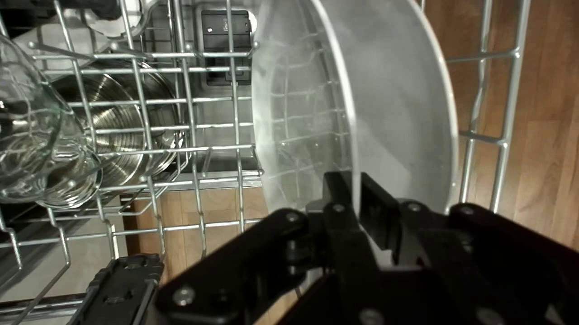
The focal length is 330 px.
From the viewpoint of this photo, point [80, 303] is 267 mm away.
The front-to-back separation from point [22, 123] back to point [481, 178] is 894 mm.
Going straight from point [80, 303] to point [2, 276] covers 248 mm.
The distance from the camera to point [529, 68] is 1004 mm.
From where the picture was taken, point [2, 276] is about 418 mm away.
